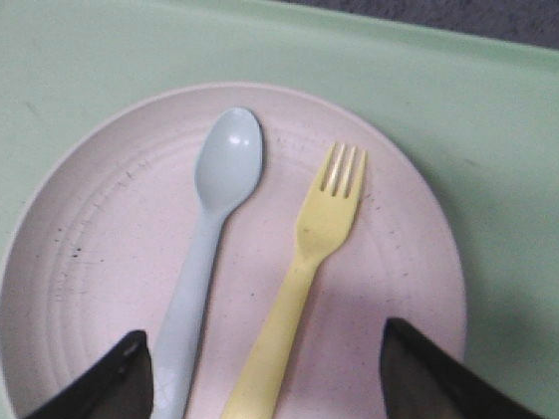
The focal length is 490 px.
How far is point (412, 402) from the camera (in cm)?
9.5
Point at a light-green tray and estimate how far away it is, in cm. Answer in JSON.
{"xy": [485, 113], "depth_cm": 24.6}
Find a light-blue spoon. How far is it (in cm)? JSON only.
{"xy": [230, 158], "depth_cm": 24.4}
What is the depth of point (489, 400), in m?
0.078
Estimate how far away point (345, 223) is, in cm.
23.3
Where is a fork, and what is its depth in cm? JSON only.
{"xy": [328, 211], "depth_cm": 23.6}
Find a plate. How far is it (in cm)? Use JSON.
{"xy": [100, 246], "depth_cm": 24.3}
